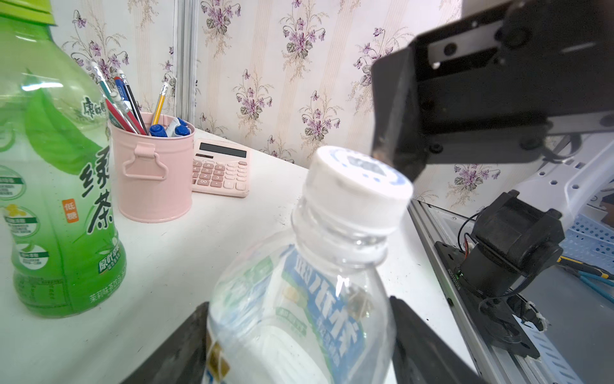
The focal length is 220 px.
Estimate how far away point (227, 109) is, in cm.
68.2
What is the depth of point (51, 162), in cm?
12.8
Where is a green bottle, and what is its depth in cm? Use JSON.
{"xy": [69, 255], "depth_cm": 16.0}
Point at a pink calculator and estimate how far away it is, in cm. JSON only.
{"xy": [220, 164], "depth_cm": 44.1}
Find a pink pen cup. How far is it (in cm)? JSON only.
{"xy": [152, 187], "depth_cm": 27.0}
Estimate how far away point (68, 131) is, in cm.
12.9
